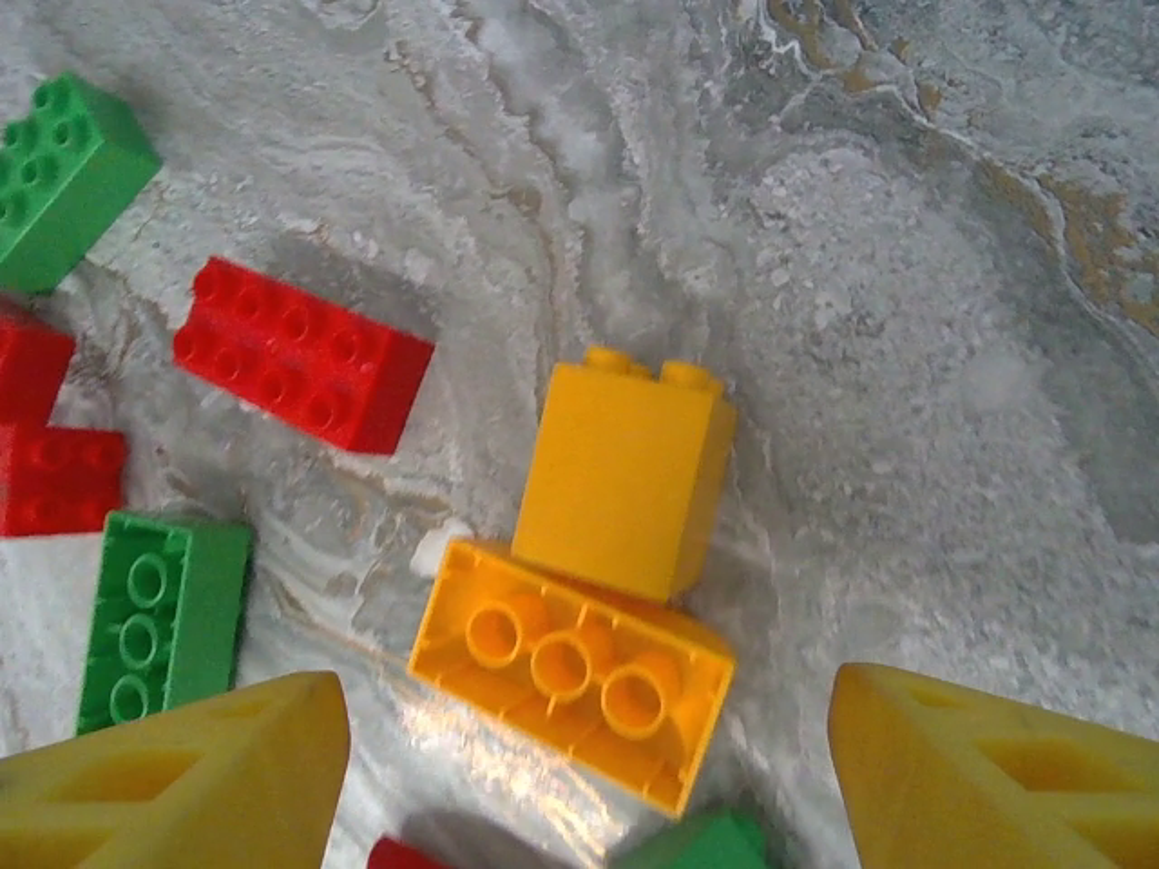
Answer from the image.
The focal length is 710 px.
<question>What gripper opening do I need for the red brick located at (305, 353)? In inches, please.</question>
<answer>Just about 1.2 inches.</answer>
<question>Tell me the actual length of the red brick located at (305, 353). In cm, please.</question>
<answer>6.5 centimeters or so.</answer>
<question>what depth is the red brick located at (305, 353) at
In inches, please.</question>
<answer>The red brick located at (305, 353) sits about 6.8 inches away.</answer>
